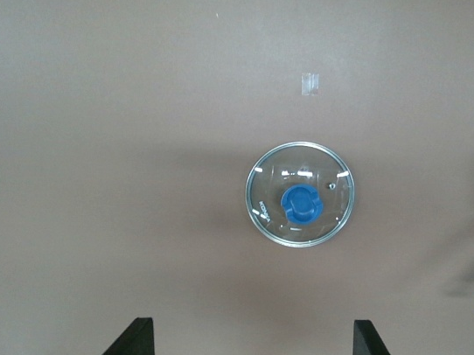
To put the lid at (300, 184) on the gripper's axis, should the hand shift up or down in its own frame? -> Up.
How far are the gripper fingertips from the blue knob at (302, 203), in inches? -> Approx. 13.1 inches.
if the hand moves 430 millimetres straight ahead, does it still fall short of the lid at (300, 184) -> No.
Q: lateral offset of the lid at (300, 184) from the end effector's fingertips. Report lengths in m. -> 0.044 metres to the right.
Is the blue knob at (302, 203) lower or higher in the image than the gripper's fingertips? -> Higher.
